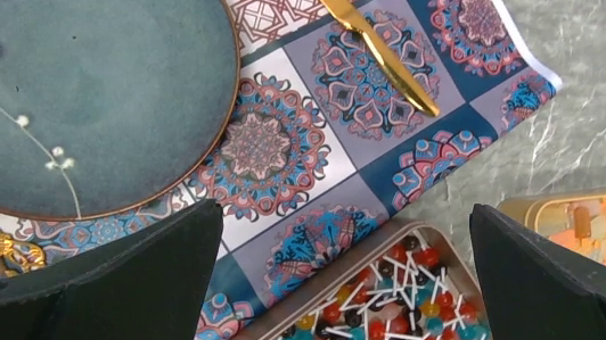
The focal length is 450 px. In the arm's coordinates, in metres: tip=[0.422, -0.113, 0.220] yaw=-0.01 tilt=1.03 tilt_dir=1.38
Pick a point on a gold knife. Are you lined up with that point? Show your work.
Gold knife: pixel (343, 9)
Going straight down, the gripper lands at: (281, 213)
Gap right in the picture ≈ 0.043 m
Gap up in the picture ≈ 0.165 m
Picture right, in the arm's axes = (cos(yaw), sin(yaw)) = (cos(-0.01), sin(-0.01)) = (1.000, -0.010)
Picture up, in the arm's axes = (-sin(yaw), cos(yaw)) = (0.010, 1.000)
Move = gap right × picture right + gap up × picture up = 0.043 × (1.000, -0.010) + 0.165 × (0.010, 1.000) = (0.045, 0.165) m
Goal = tip + move = (0.422, -0.113) + (0.045, 0.165) = (0.467, 0.052) m
Length of the move = √(0.045² + 0.165²) = 0.171 m
Lined up (within 0.02 m)? 0.171 ≥ 0.02, so no
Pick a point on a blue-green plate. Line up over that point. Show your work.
Blue-green plate: pixel (120, 68)
Going straight down, the gripper lands at: (281, 213)
Gap right in the picture ≈ -0.117 m
Gap up in the picture ≈ 0.100 m
Picture right, in the arm's axes = (cos(yaw), sin(yaw)) = (cos(-0.01), sin(-0.01)) = (1.000, -0.010)
Picture up, in the arm's axes = (-sin(yaw), cos(yaw)) = (0.010, 1.000)
Move = gap right × picture right + gap up × picture up = -0.117 × (1.000, -0.010) + 0.100 × (0.010, 1.000) = (-0.116, 0.101) m
Goal = tip + move = (0.422, -0.113) + (-0.116, 0.101) = (0.306, -0.012) m
Length of the move = √((-0.116)² + 0.101²) = 0.154 m
Already lined up (within 0.02 m)? 0.154 ≥ 0.02, so no
